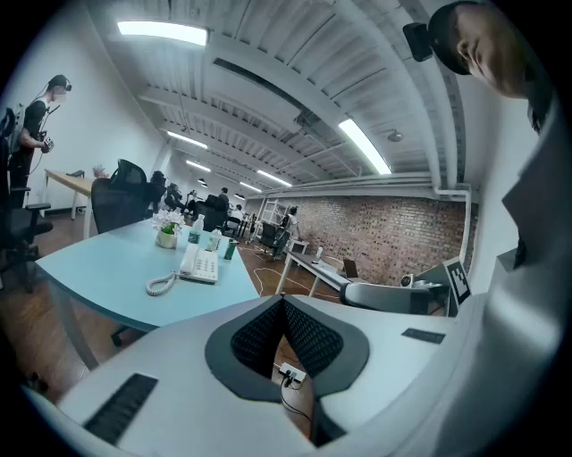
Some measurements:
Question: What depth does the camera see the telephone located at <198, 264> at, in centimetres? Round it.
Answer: 51

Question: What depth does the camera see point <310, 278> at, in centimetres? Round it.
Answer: 327

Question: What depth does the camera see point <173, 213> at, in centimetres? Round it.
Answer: 60

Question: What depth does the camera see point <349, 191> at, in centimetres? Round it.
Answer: 320

